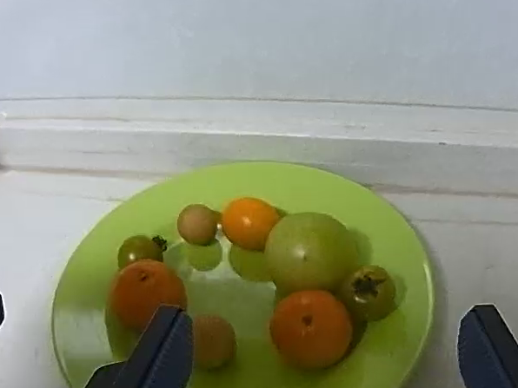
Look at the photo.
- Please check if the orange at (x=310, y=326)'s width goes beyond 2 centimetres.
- Yes
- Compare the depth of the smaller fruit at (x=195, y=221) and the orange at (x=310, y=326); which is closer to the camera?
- The orange sits closer.
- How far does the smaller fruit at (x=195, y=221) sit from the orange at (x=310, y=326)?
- Roughly 114 millimetres.
